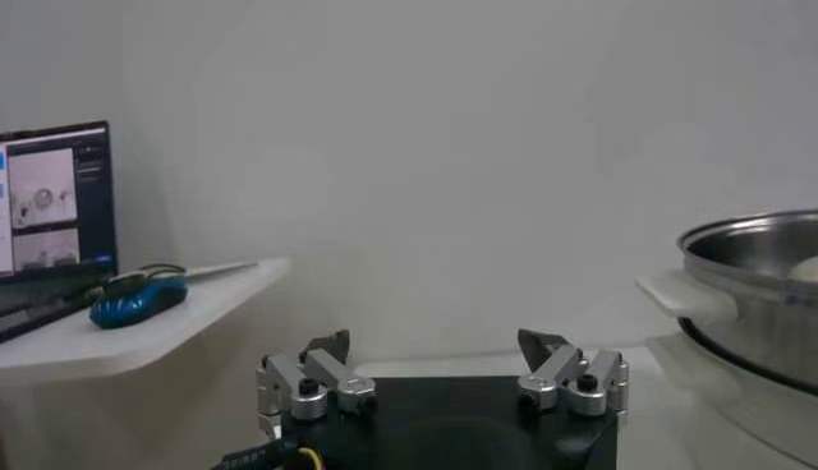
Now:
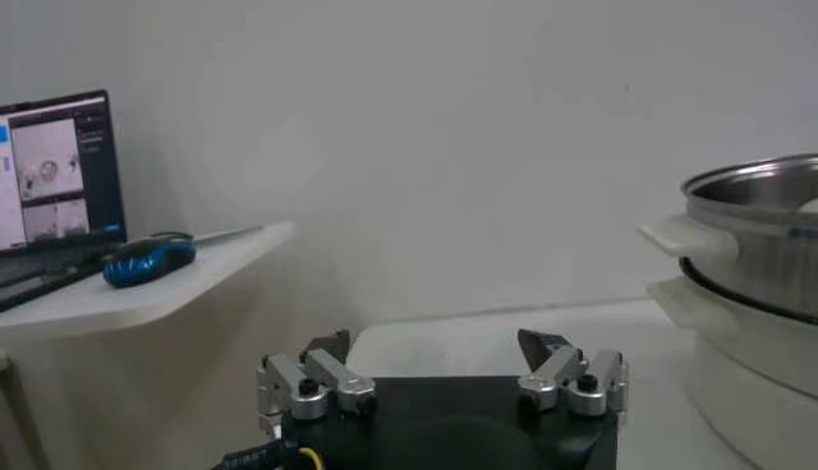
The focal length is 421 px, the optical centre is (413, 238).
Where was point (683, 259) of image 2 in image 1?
[682, 319]
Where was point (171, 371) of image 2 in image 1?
[155, 404]
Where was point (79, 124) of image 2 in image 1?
[78, 154]
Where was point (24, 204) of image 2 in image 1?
[16, 232]
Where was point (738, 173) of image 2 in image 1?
[734, 227]
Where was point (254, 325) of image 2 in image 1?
[244, 359]
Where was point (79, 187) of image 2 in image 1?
[73, 216]
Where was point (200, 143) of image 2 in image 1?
[198, 175]
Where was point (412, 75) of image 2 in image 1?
[411, 116]
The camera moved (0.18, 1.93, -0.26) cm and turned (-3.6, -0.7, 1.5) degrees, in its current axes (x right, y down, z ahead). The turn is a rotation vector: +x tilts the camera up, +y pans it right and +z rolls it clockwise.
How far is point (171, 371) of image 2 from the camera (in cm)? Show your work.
In image 1: (155, 404)
Lens distortion: small
Corrected for the turn = (155, 404) rotated by (3.6, 0.7, -1.5) degrees = (172, 379)
Shift in y = 379 - 371 = 8 px, too small to triangulate
Estimated depth ≈ 84.1 cm
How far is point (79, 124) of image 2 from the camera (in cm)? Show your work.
In image 1: (78, 154)
Lens distortion: small
Corrected for the turn = (78, 154) rotated by (3.6, 0.7, -1.5) degrees = (79, 136)
Shift in y = 136 - 124 = 12 px
Pixels from centre = 136 - 238 = -102 px
Depth = (focal length * move down - pixels from centre * move ahead) / shift = (421 * 1.93 - (-102) * (-0.26)) / 12 = (812.53 - 26.52) / 12 = 786.01 / 12 = 65.5 cm
